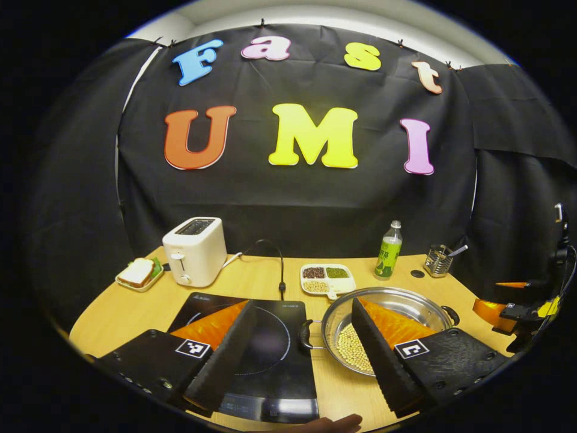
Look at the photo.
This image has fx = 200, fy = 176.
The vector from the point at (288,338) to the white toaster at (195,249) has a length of 313 millimetres.
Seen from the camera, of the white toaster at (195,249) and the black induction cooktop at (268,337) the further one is the white toaster.
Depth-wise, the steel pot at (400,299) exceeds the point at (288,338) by 50 millimetres.
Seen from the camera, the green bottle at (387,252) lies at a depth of 473 millimetres.
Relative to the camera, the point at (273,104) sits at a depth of 634 millimetres.
